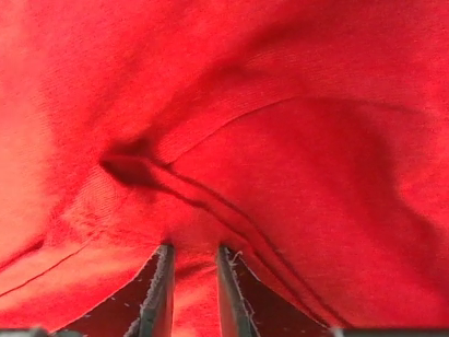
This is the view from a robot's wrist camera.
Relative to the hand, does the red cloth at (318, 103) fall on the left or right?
right

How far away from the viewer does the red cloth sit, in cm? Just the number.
12.0

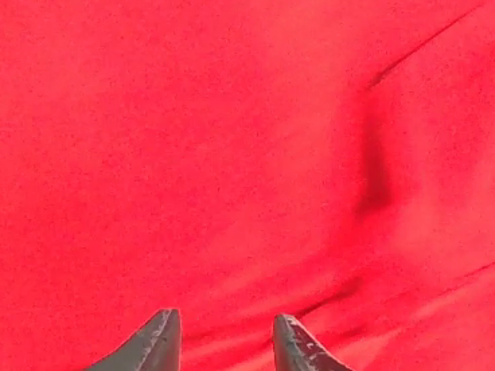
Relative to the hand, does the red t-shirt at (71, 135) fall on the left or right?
left

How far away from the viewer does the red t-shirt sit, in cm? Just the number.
26.4

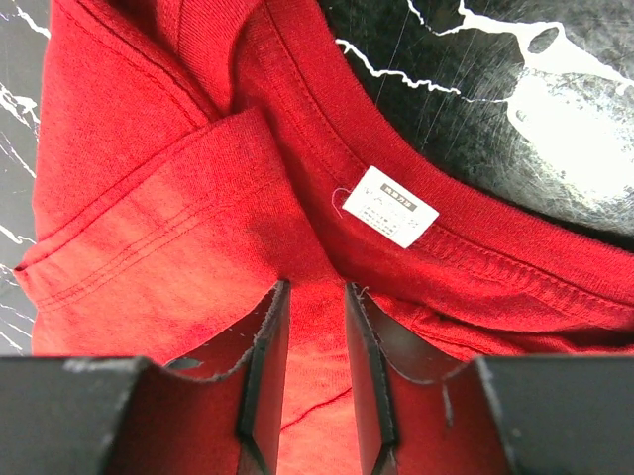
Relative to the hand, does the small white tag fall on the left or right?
right

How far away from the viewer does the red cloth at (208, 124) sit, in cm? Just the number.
12.6

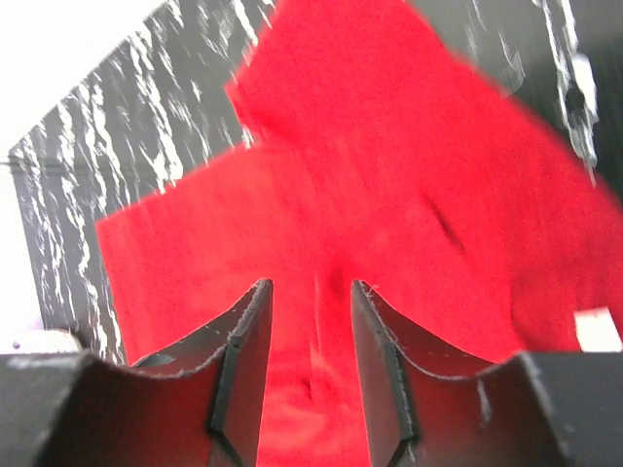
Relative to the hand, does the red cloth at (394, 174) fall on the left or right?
right

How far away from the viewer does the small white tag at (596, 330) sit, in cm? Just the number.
25.6

